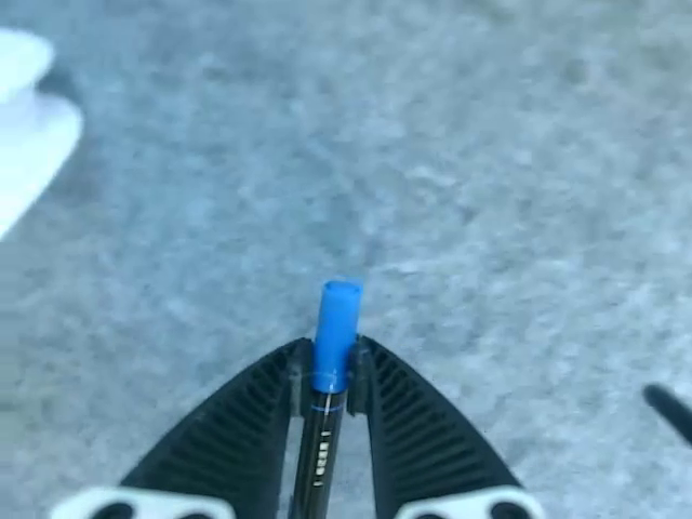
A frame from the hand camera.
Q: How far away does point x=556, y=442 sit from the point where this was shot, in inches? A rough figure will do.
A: 6
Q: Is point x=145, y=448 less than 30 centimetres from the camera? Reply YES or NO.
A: YES.
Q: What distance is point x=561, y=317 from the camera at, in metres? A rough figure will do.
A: 0.14
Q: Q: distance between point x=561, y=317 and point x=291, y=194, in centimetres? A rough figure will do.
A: 8
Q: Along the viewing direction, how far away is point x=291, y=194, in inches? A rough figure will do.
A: 5
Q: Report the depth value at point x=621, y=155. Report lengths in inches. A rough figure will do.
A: 5
